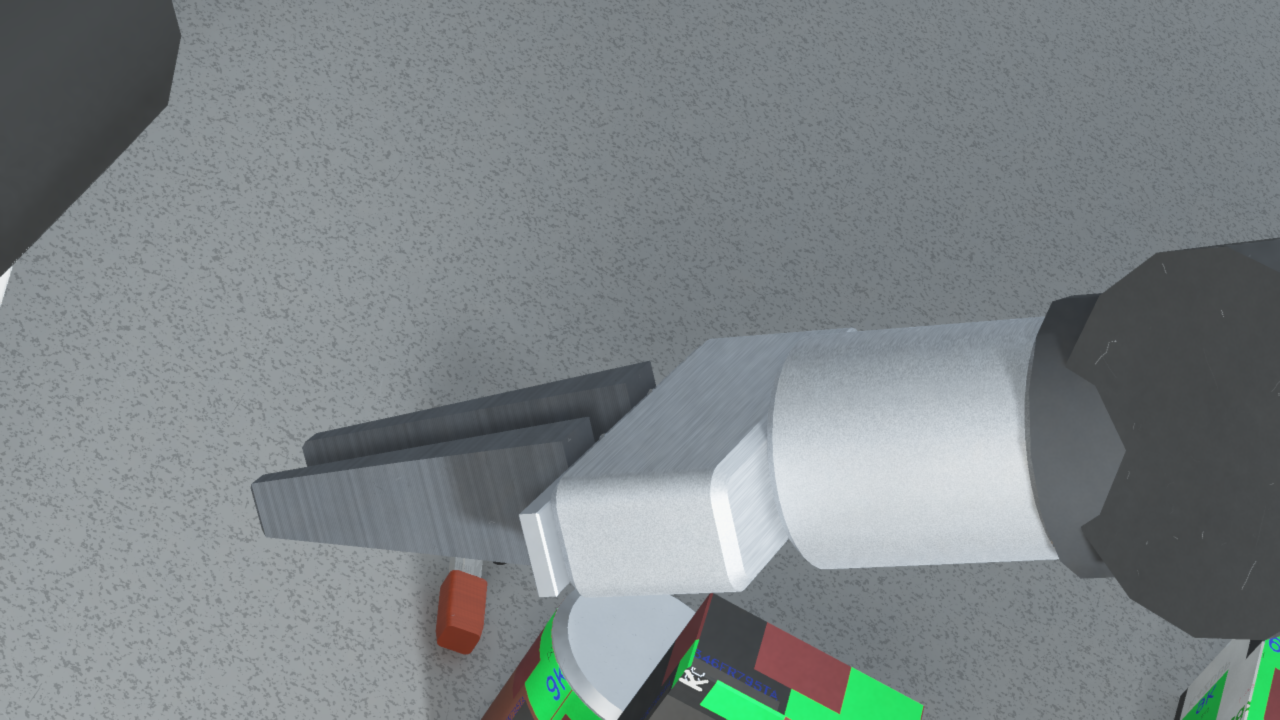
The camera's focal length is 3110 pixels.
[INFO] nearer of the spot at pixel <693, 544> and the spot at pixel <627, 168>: the spot at pixel <693, 544>
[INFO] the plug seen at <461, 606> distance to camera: 123 centimetres
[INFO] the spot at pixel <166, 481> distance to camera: 122 centimetres
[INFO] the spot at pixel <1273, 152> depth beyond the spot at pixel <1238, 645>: 42 centimetres
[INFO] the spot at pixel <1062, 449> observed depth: 78 centimetres
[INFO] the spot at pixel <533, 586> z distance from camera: 127 centimetres
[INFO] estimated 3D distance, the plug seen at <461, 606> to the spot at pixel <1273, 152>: 75 centimetres
